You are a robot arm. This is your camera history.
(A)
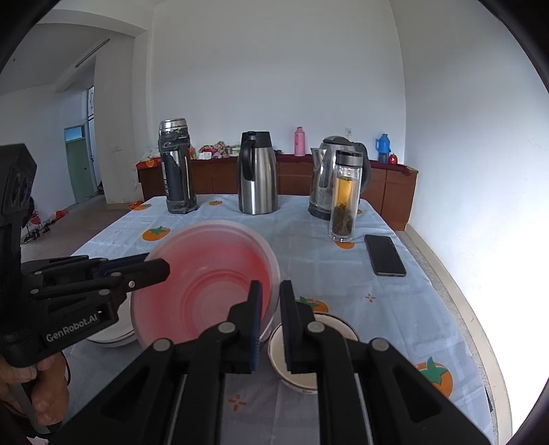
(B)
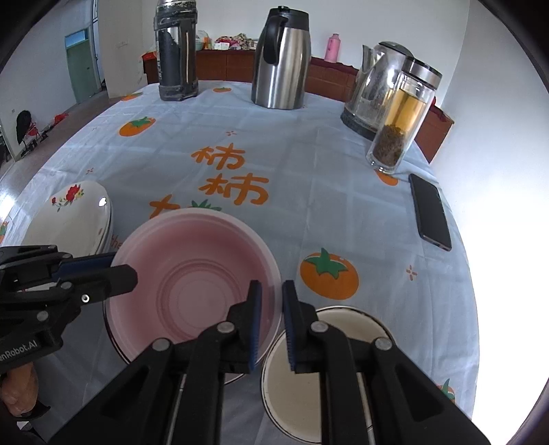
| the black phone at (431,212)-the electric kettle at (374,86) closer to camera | The black phone |
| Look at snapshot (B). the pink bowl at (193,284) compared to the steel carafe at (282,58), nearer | The pink bowl |
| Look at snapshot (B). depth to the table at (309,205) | 0.8 feet |
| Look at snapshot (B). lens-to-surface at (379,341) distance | 0.2 feet |
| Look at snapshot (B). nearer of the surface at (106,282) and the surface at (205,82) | The surface at (106,282) |
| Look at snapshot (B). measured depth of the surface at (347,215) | 0.8 feet |
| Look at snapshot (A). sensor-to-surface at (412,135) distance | 6.2 feet |
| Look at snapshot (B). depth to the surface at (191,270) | 0.5 feet |
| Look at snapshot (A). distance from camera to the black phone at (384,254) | 1.4 feet |
